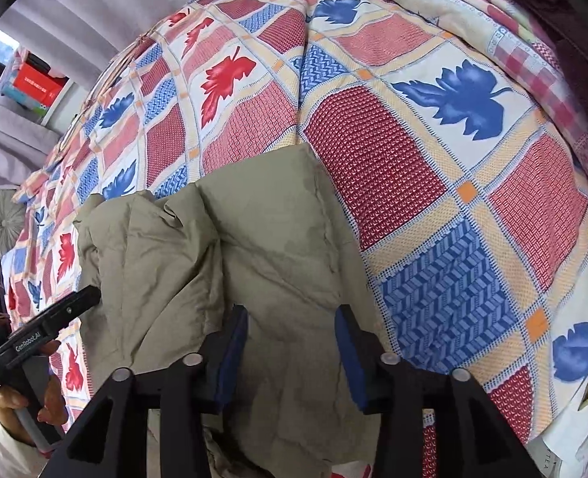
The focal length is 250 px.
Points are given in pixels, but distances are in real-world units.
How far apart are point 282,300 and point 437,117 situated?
0.227 meters

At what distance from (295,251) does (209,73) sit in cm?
38.6

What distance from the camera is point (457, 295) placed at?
0.149 meters

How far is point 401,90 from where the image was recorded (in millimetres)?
216

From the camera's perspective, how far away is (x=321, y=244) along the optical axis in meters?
0.147

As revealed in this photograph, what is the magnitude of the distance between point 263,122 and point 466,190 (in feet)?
0.710

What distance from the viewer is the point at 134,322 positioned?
0.446 feet

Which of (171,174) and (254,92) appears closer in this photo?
(254,92)

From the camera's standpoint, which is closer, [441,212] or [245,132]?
[441,212]

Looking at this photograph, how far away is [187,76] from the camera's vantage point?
0.390 meters

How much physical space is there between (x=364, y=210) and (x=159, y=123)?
1.392 ft

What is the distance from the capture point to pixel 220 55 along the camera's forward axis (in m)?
0.347

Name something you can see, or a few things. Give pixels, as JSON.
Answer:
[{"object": "red box", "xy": [34, 85]}]

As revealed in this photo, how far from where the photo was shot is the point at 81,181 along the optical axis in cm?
47.1

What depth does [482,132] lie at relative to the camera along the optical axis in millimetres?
174

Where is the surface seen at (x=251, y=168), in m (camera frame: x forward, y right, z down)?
(0.163, -0.029, -0.048)

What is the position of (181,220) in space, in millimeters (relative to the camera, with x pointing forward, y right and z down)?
(152, -74, -13)

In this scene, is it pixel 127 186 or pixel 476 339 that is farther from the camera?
pixel 127 186
